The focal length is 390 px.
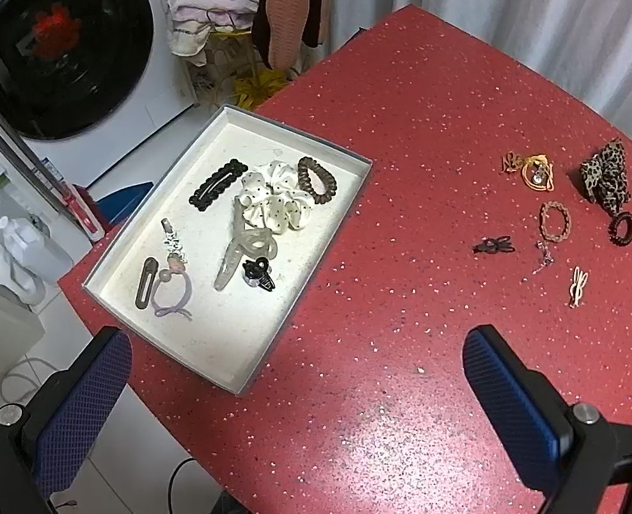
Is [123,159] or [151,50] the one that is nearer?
[151,50]

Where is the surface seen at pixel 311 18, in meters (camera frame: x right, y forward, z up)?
(-0.004, 0.773, 0.532)

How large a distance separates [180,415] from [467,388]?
0.958 feet

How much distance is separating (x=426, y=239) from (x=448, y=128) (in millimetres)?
180

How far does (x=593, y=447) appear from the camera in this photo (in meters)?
0.06

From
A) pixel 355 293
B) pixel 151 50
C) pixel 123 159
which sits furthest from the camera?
pixel 123 159

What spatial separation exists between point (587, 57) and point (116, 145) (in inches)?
48.95

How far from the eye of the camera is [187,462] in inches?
33.17

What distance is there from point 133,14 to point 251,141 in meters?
0.67

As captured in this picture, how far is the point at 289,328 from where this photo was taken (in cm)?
40.2

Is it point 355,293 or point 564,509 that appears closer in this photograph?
point 564,509

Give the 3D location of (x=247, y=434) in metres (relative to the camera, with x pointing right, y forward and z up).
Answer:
(-0.065, 0.358, -0.176)

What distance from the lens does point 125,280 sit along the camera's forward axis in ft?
1.36

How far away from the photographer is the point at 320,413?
1.205ft

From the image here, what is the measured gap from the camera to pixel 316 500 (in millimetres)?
332

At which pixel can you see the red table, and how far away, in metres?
(409, 422), 0.362 metres

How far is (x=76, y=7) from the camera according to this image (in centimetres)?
64.8

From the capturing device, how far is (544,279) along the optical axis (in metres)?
0.42
